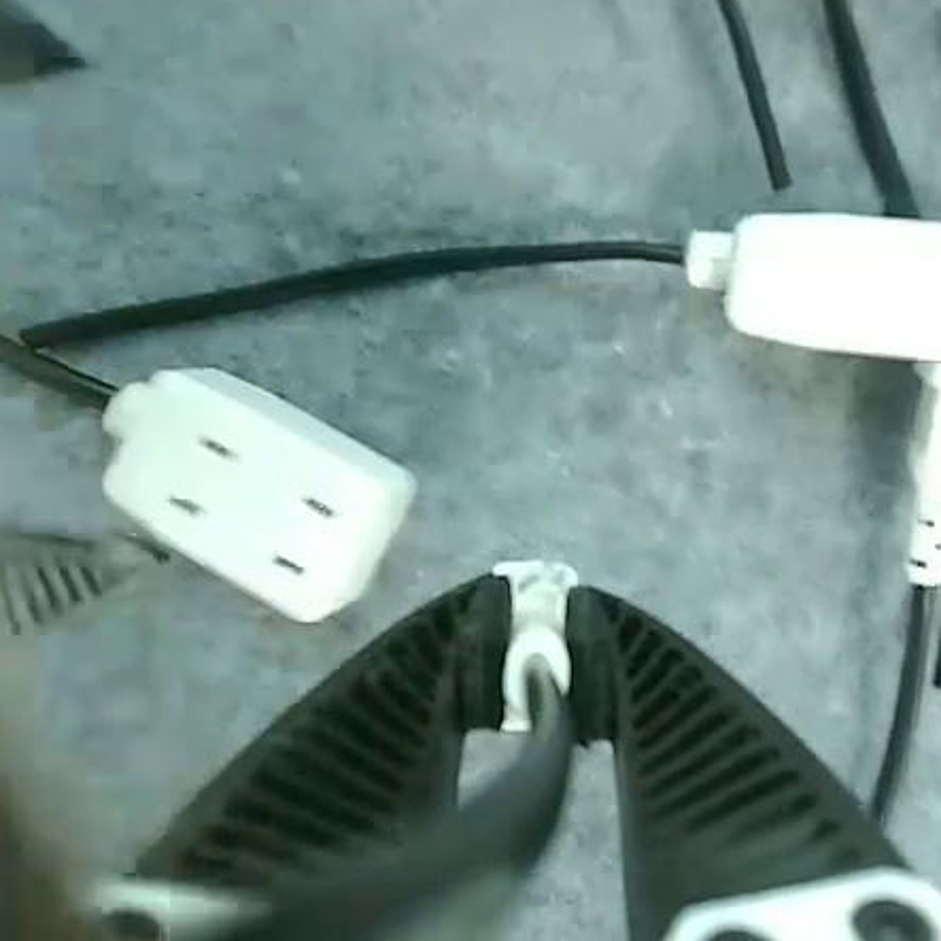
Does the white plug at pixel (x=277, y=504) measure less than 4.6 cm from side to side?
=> yes
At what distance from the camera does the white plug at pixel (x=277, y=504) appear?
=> 16.9 cm
